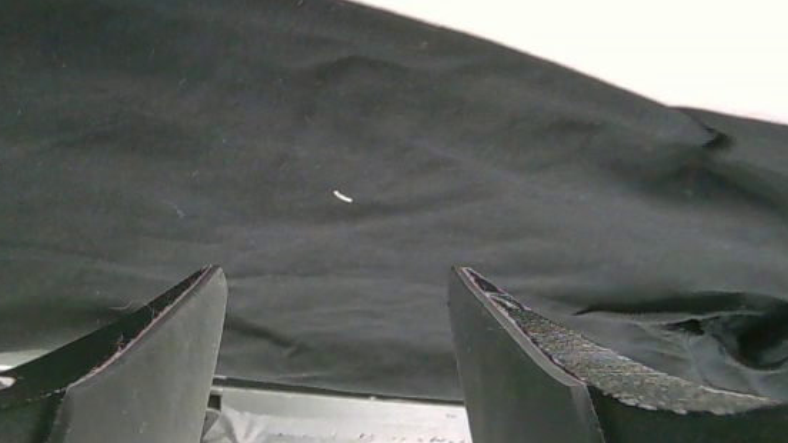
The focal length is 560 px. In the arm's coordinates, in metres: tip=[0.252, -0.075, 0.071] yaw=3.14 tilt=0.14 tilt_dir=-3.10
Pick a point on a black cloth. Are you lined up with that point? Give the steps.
Black cloth: at (113, 119)
Spot straight below the gripper: (312, 138)
Offset right in the picture ≈ -0.060 m
Offset up in the picture ≈ 0.014 m
Picture right, in the arm's axes = (cos(yaw), sin(yaw)) = (cos(3.14), sin(3.14)) = (-1.000, 0.002)
Picture up, in the arm's axes = (-sin(yaw), cos(yaw)) = (-0.002, -1.000)
Move = offset right × picture right + offset up × picture up = -0.060 × (-1.000, 0.002) + 0.014 × (-0.002, -1.000) = (0.060, -0.014) m
New position = tip + move = (0.252, -0.075) + (0.060, -0.014) = (0.312, -0.089) m
Distance to move = √(0.060² + (-0.014)²) = 0.062 m
Lined up (within 0.02 m)? 0.062 ≥ 0.02, so no
